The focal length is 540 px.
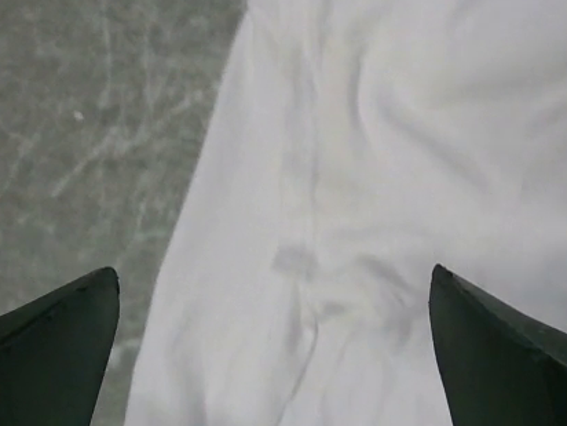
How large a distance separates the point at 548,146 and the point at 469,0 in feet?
0.28

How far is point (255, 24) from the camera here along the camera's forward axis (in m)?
0.33

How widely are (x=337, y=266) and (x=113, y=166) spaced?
17.9cm

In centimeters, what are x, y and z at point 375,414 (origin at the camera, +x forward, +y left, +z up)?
(32.6, -5.5, -12.2)

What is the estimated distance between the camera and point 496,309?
109 mm

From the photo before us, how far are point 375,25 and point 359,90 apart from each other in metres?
0.04

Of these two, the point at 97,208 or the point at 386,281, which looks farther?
the point at 97,208

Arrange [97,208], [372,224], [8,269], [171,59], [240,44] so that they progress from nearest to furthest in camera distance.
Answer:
[372,224]
[240,44]
[171,59]
[97,208]
[8,269]

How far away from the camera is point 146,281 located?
0.39m

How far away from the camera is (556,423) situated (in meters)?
0.08

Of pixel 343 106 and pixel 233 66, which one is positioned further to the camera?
pixel 233 66

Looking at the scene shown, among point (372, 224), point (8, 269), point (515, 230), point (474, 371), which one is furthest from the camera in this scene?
point (8, 269)

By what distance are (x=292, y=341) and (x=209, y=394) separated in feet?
0.26

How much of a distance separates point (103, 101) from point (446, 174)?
243 mm

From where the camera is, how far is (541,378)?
8.0 centimetres

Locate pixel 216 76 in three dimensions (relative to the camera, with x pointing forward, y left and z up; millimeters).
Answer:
(348, 43, 87)

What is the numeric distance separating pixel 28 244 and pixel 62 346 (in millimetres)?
356

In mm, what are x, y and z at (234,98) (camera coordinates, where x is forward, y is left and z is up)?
(344, 31, 72)

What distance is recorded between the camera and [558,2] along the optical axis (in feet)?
0.87

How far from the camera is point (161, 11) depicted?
0.36 meters

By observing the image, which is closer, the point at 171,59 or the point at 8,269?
the point at 171,59

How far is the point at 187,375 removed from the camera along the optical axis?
0.38m

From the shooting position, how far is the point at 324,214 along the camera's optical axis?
0.33 metres
